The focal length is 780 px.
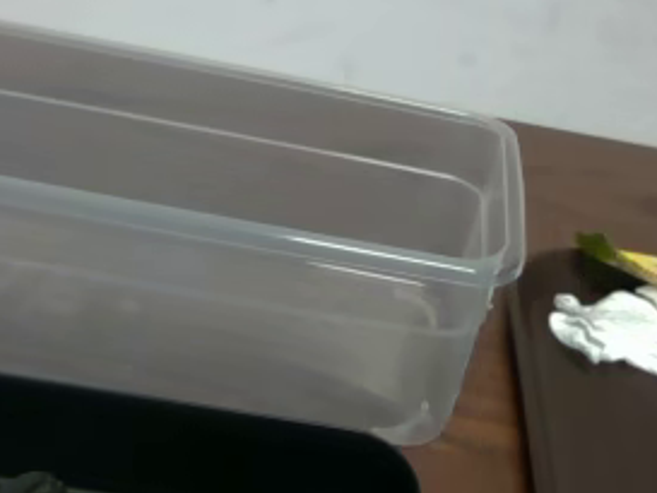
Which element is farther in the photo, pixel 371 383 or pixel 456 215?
pixel 456 215

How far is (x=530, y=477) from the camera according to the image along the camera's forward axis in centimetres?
30.8

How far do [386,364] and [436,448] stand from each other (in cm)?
5.0

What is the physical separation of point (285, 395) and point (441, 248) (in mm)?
120

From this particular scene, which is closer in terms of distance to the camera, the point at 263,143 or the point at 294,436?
the point at 294,436

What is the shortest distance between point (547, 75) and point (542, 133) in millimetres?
45

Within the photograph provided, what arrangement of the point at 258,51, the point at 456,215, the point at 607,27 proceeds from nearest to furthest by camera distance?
1. the point at 456,215
2. the point at 607,27
3. the point at 258,51

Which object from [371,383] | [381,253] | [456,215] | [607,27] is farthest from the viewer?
[607,27]

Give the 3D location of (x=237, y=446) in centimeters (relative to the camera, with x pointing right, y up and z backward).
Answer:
(-3.0, -6.7, -27.2)

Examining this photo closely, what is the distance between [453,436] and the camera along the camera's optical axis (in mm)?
323

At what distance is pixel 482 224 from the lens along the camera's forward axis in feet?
1.12

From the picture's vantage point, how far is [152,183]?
41.0cm

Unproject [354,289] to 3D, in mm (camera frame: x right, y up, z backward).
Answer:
(10, -15, -273)

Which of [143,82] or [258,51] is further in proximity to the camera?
[258,51]

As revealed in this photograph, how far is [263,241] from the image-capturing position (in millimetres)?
265

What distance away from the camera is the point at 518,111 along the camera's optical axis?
0.61 m

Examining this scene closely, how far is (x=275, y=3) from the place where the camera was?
0.60 meters

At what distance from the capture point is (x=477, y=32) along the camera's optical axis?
578 millimetres

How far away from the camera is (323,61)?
61.2cm

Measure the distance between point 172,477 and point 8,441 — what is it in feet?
0.19

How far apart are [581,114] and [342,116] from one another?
29.7 centimetres

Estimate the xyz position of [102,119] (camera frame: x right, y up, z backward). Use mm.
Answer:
(-108, 62, -399)

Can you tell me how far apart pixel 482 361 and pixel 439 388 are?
6.8 cm
